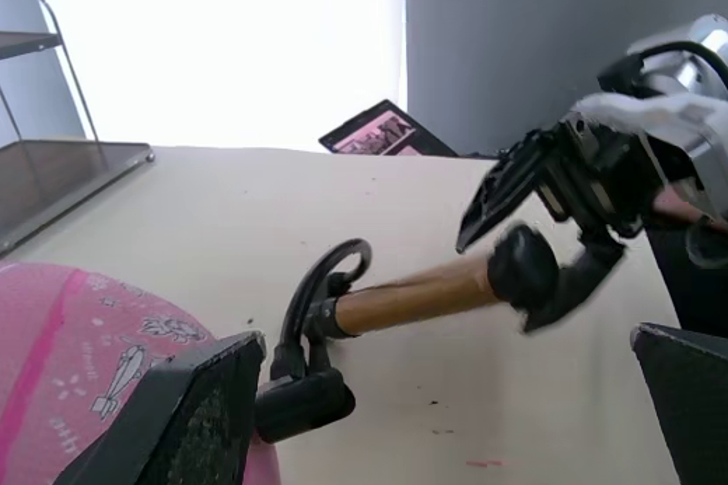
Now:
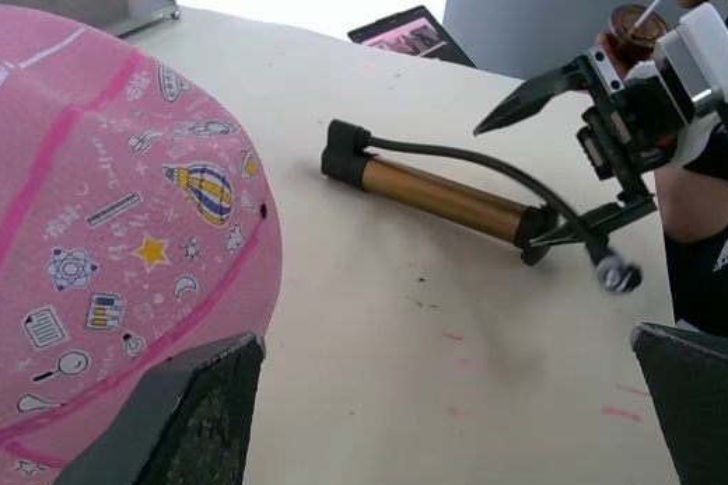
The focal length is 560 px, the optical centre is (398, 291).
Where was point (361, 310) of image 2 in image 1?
[376, 452]
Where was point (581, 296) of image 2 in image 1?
[605, 389]
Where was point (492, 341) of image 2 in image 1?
[521, 463]
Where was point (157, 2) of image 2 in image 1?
[131, 149]
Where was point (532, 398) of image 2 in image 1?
out of view
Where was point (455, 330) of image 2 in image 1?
[479, 457]
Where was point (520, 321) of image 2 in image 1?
[546, 433]
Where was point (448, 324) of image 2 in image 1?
[471, 451]
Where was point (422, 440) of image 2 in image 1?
out of view
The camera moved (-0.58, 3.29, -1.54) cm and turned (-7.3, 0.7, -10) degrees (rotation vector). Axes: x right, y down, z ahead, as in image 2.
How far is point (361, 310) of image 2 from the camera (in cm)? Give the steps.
Same point in image 1: (376, 452)
Lens distortion: small
With the camera's turn undone = (376, 452) rotated by (7.3, -0.7, 10) degrees = (349, 371)
Shift in y = 371 - 310 = 61 px
Pixels from centre = 371 - 291 = 80 px
Depth = (focal length · move down - pixels from centre · move ahead) / shift = (560 · 3.29 - 80 · (-1.54)) / 61 = (1842.4 - (-123.2)) / 61 = 1965.6 / 61 = 32.2 cm
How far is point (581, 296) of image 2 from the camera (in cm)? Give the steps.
Same point in image 1: (605, 389)
Lens distortion: small
With the camera's turn undone = (605, 389) rotated by (7.3, -0.7, 10) degrees = (580, 350)
Shift in y = 350 - 296 = 54 px
Pixels from centre = 350 - 291 = 59 px
Depth = (focal length · move down - pixels from centre · move ahead) / shift = (560 · 3.29 - 59 · (-1.54)) / 54 = (1842.4 - (-90.86)) / 54 = 1933.26 / 54 = 35.8 cm
